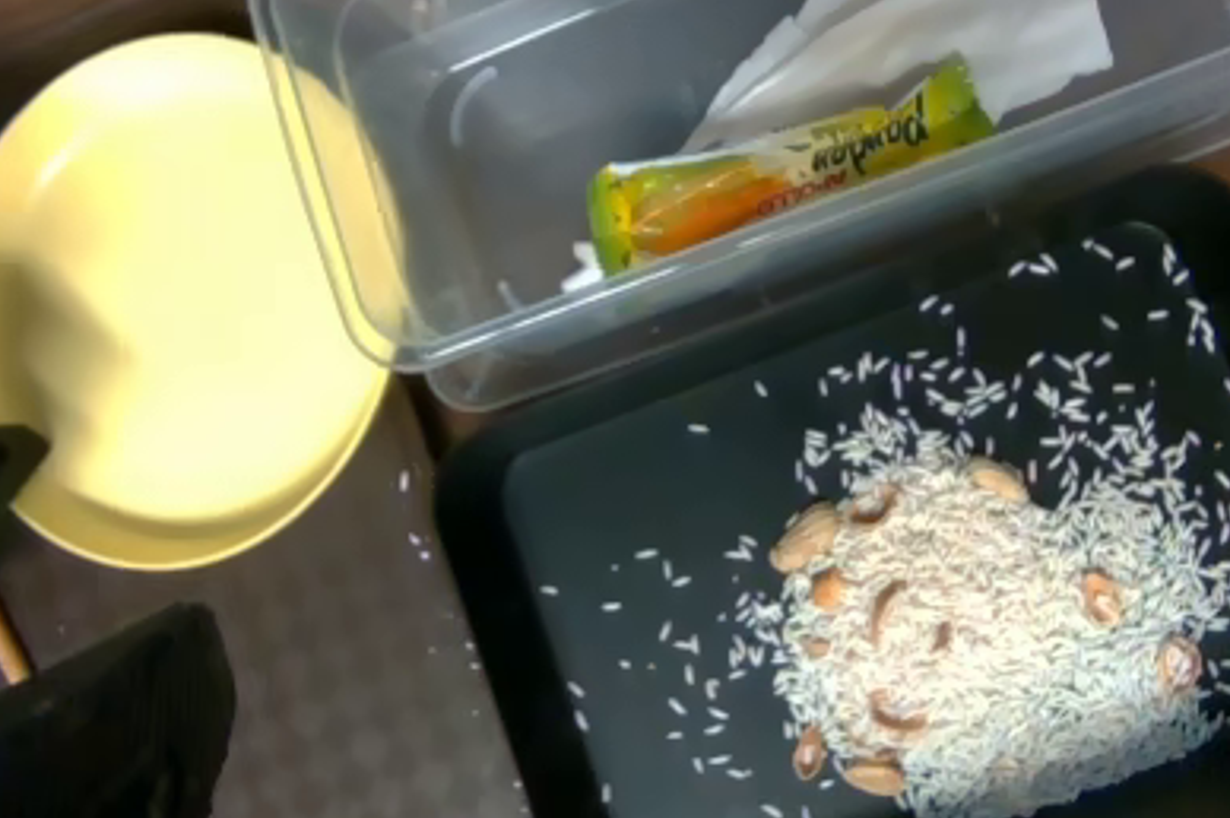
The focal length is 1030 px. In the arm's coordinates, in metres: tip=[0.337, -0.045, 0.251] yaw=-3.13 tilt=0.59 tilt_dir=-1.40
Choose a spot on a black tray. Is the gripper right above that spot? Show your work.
Black tray: at (588, 483)
Where the gripper would land: (805, 545)
Error right in the image ≈ -0.075 m
Error up in the image ≈ 0.020 m
Image right, in the arm's axes = (cos(yaw), sin(yaw)) = (cos(-3.13), sin(-3.13)) = (-1.000, -0.012)
Image up, in the arm's axes = (-sin(yaw), cos(yaw)) = (0.012, -1.000)
Move = error right × image right + error up × image up = -0.075 × (-1.000, -0.012) + 0.020 × (0.012, -1.000) = (0.075, -0.019) m
New position = tip + move = (0.337, -0.045) + (0.075, -0.019) = (0.412, -0.064) m
Distance to move = √(0.075² + (-0.019)²) = 0.077 m
Lined up (within 0.02 m)? 0.077 ≥ 0.02, so no
